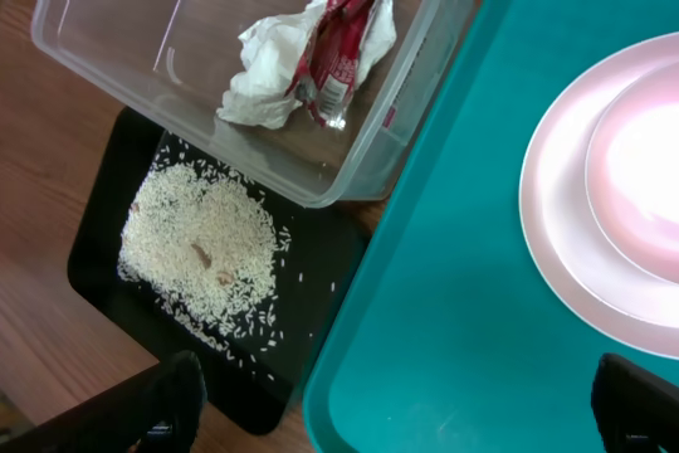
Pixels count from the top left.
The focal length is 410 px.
Suppose you drive the end effector forward by 70mm. Would you still come up short of the round plate near 599,283? -> yes
Which direction, left or right, aligns the end effector with the round plate near 599,283? -> right
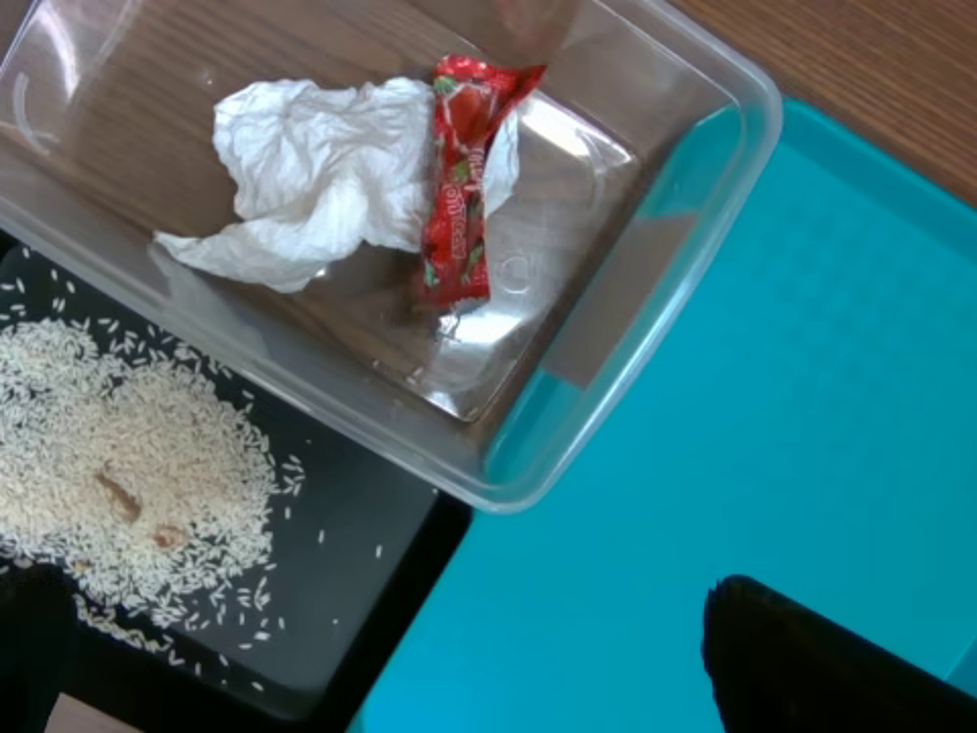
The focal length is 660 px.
Suppose you drive the end effector forward by 610mm. Would you still come up short of the red wrapper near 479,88? -> no
Which direction, left or right, aligns the end effector with the red wrapper? -> right
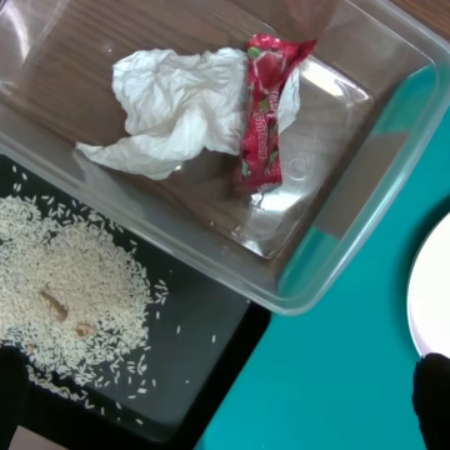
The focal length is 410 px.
Suppose you drive the end effector forward by 600mm. Would you still come up short of the red wrapper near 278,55? -> no
Which direction, left or right, aligns the end effector with the black tray near 205,308? -> left
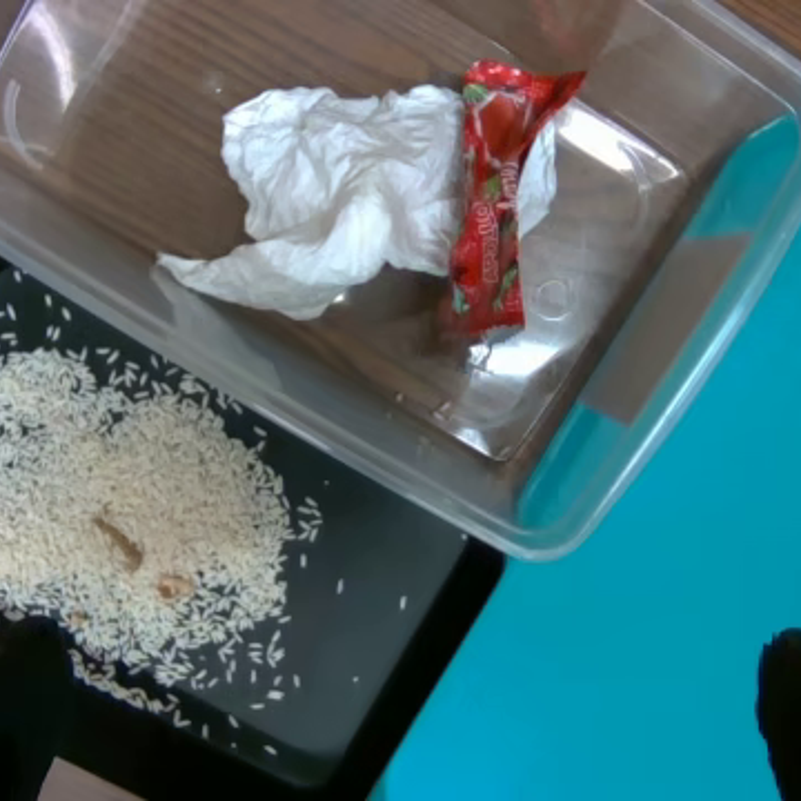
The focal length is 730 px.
Suppose you drive the end effector forward by 100mm. Would you still come up short of the red wrapper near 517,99? -> yes
Which direction, left or right, aligns the end effector with the black tray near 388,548? -> left
